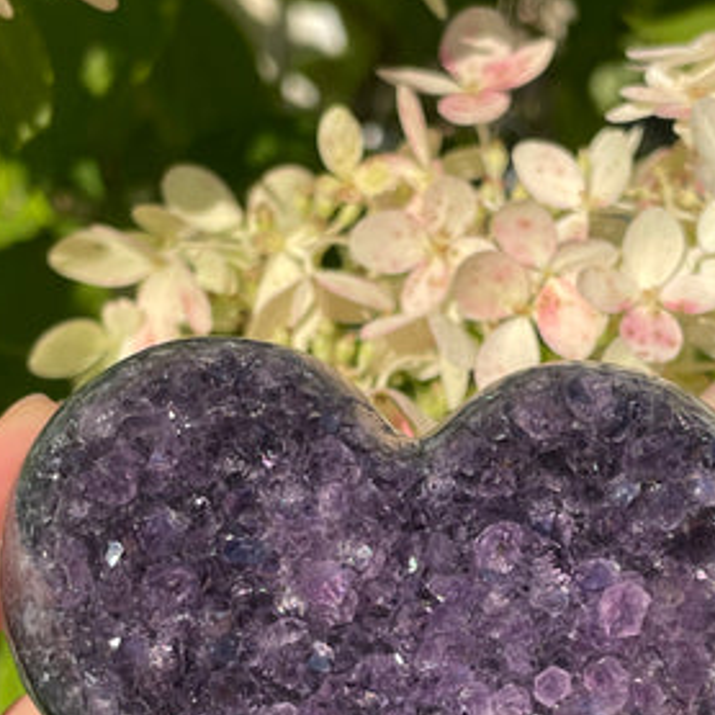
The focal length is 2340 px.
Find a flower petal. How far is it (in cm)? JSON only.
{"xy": [104, 258], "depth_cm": 27.8}
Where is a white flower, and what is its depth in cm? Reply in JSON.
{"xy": [700, 70], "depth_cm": 27.2}
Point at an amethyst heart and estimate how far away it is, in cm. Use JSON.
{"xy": [394, 626], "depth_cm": 25.0}
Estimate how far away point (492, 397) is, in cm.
25.7
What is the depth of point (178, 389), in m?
0.257
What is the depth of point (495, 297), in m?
0.260
